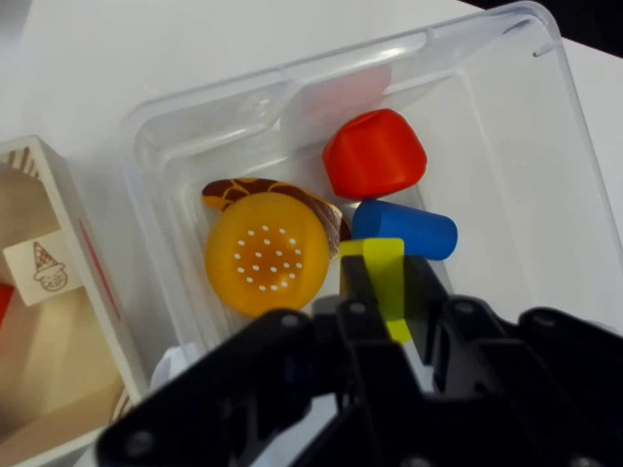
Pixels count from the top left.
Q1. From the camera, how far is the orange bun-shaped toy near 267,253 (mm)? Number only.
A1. 258

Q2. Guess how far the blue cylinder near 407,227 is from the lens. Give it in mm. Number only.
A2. 284

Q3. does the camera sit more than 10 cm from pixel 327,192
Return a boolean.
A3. true

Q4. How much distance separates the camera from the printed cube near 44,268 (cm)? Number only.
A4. 22.5

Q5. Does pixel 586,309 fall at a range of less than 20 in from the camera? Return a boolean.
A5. true

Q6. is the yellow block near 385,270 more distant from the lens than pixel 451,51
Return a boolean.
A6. false

